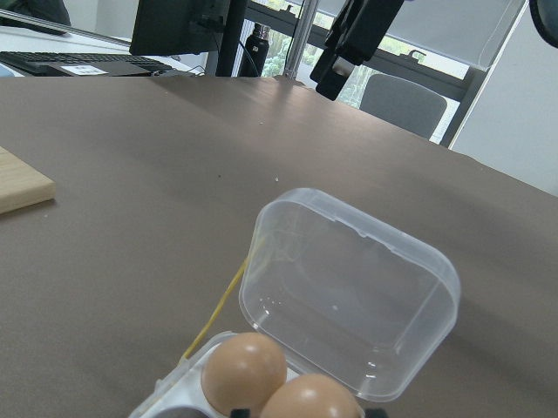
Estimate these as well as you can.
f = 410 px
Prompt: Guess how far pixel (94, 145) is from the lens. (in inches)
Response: 18.6 inches or so.

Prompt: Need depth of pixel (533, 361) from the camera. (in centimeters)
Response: About 36.7 centimeters.

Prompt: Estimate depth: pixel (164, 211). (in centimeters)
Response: About 39.7 centimeters from the camera.

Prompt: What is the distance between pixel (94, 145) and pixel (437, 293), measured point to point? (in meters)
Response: I get 0.426 meters.

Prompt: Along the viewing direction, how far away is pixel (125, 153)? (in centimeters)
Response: Depth: 47.8 centimeters.

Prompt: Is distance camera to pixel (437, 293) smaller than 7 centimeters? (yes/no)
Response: No.

